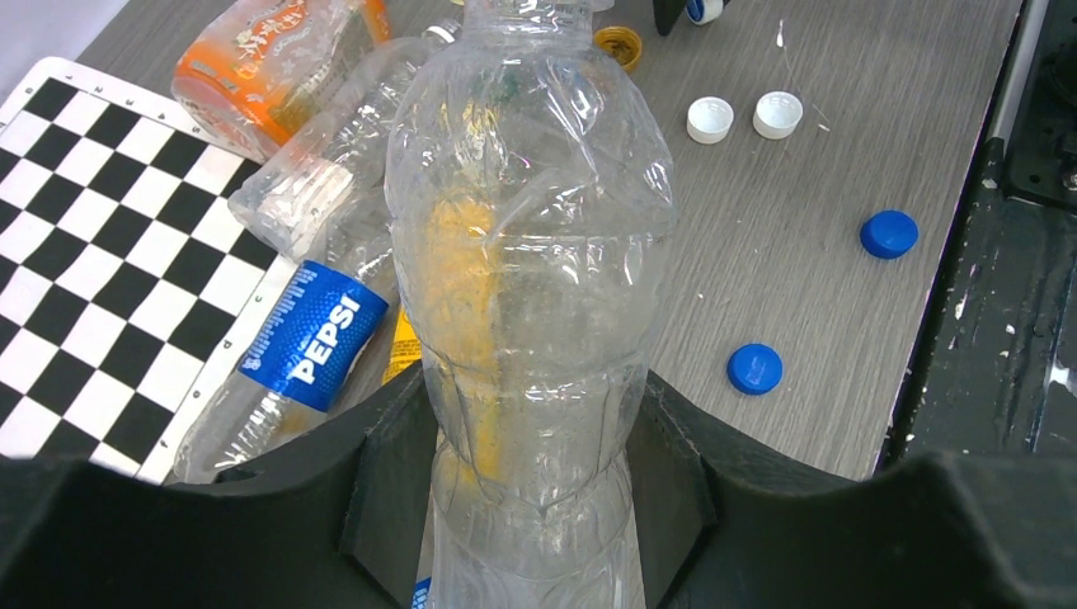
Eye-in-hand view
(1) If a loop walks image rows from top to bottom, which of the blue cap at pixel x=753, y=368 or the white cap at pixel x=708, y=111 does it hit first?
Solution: the white cap
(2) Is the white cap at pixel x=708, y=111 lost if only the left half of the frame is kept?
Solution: yes
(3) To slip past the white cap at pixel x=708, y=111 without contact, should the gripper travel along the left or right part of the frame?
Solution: left
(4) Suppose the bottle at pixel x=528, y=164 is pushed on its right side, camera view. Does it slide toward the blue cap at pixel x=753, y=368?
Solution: no
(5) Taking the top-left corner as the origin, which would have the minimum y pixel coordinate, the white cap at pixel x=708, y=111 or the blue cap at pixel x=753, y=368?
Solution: the white cap
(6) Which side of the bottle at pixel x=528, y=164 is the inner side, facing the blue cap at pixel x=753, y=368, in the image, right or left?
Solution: right
